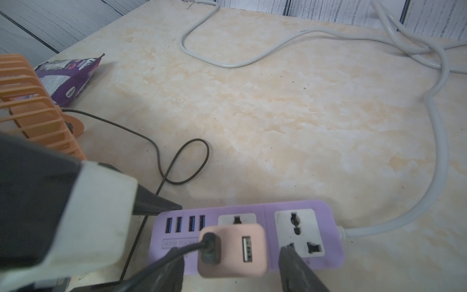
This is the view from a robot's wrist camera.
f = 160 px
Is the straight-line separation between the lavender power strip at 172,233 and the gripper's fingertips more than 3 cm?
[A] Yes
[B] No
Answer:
[A]
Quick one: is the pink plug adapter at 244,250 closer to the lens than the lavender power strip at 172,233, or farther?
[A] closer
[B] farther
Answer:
[A]
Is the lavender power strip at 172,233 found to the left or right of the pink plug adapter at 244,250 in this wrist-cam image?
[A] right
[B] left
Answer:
[B]
